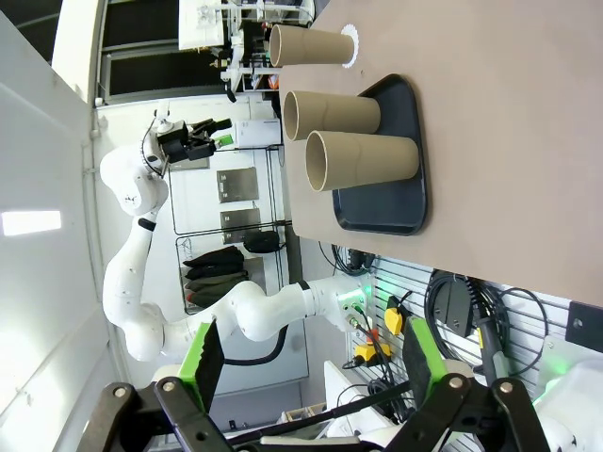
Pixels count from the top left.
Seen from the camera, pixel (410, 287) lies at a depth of 80 centimetres.
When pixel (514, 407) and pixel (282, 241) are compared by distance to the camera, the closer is pixel (514, 407).
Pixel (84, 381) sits 253 centimetres from the camera.
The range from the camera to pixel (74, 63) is 319 centimetres.
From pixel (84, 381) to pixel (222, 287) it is 189 centimetres.
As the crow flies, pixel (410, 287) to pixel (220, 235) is 359 centimetres.
